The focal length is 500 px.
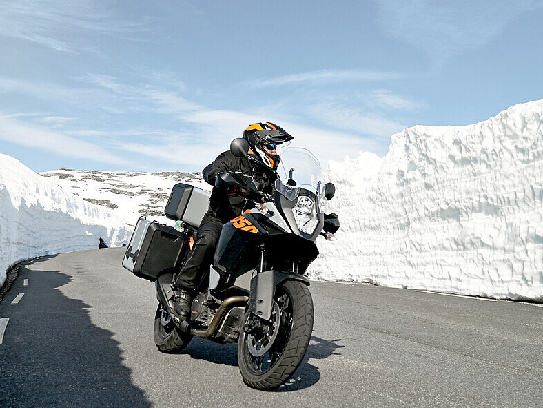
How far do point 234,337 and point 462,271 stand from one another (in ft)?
32.5

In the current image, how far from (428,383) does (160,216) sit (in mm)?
70286

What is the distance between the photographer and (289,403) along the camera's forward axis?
3165mm

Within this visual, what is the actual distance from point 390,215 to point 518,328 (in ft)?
32.1

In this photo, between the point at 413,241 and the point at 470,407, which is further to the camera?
the point at 413,241

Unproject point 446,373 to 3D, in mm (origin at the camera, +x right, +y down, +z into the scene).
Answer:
(1444, 1401, 4245)

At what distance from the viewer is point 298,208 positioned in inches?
145

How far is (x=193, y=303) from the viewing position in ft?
14.0

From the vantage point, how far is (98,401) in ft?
9.95

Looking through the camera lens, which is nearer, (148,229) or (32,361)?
(32,361)

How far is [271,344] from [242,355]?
0.35 metres

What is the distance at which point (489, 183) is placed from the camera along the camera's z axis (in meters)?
12.8

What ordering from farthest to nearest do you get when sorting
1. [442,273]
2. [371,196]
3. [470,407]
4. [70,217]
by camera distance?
[70,217] → [371,196] → [442,273] → [470,407]

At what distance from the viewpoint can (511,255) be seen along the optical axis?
11234mm

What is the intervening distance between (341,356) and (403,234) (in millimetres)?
11287

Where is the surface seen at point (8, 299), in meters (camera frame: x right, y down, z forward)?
(-4.60, 1.68, 8.36)

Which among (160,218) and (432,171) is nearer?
(432,171)

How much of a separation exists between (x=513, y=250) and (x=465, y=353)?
6921 mm

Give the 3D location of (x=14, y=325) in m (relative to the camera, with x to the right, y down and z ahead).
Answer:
(-3.08, 1.45, 5.73)

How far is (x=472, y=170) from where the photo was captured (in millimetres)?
13597

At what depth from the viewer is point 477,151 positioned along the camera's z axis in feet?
44.3

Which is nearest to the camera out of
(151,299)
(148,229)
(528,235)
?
(148,229)

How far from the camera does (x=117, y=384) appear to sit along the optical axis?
3.46 metres
